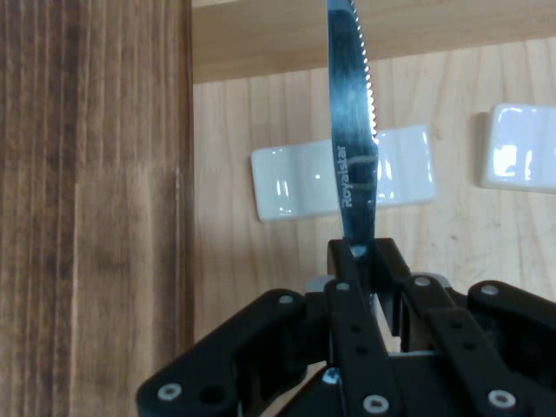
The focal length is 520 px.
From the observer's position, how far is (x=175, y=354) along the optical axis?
207 mm

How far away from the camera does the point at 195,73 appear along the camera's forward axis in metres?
0.321

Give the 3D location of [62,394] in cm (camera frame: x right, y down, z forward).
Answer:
(-8.8, 7.6, 21.6)

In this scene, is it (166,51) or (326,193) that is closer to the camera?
(166,51)

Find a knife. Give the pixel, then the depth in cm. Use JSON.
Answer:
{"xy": [353, 131], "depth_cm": 18.4}

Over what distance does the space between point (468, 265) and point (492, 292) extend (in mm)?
146

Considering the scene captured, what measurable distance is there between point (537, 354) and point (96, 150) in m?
0.185

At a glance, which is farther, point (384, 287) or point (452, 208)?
point (452, 208)

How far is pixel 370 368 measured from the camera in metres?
0.103

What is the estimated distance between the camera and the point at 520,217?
0.281 meters

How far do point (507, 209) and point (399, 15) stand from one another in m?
0.117

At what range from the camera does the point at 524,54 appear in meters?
0.297

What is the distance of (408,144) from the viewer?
11.20 inches

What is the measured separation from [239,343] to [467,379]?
51 mm

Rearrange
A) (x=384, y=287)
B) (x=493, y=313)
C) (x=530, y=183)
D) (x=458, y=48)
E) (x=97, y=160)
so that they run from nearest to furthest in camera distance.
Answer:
(x=493, y=313) < (x=384, y=287) < (x=97, y=160) < (x=530, y=183) < (x=458, y=48)

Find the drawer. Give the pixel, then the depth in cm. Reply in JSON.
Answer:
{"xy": [451, 104], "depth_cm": 30.0}

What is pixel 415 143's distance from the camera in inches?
11.17

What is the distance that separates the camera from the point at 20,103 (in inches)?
9.61

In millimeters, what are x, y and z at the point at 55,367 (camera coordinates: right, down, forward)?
(-92, 66, 218)
